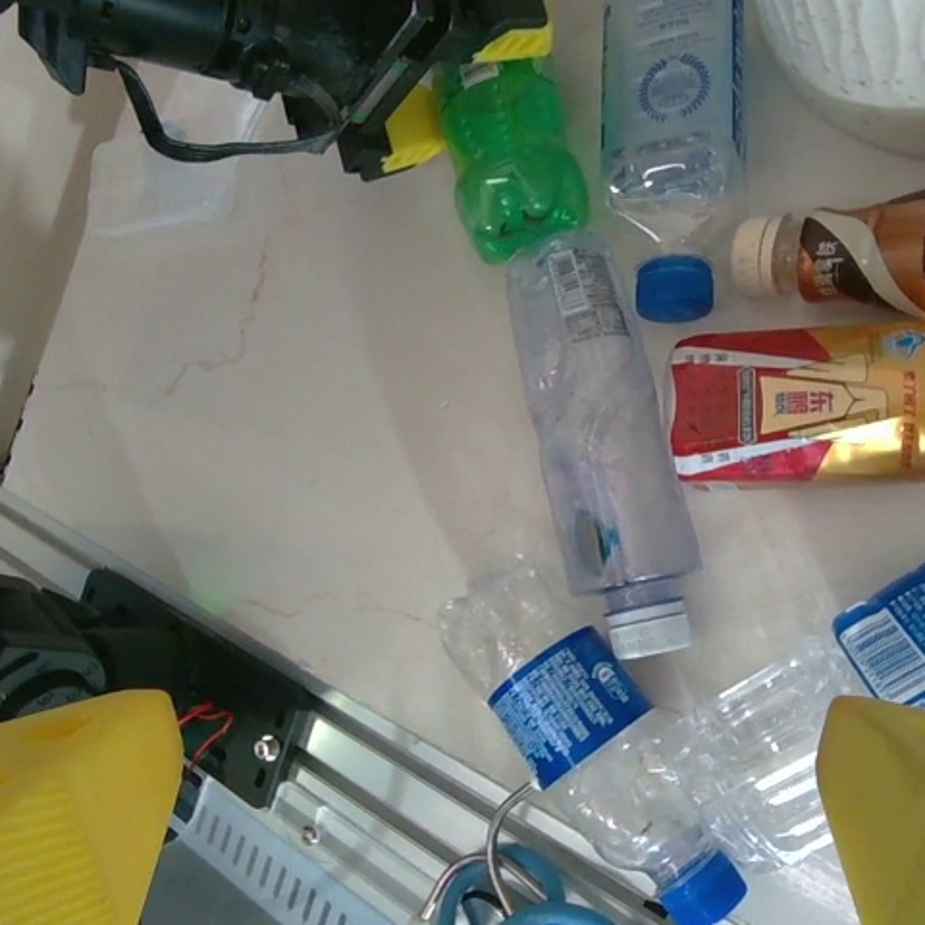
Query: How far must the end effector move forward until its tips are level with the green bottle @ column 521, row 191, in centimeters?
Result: 28.4 cm along the approach axis.
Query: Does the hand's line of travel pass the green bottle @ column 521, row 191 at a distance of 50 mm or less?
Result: yes
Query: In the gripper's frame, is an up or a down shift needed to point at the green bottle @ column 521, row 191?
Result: Shift up.
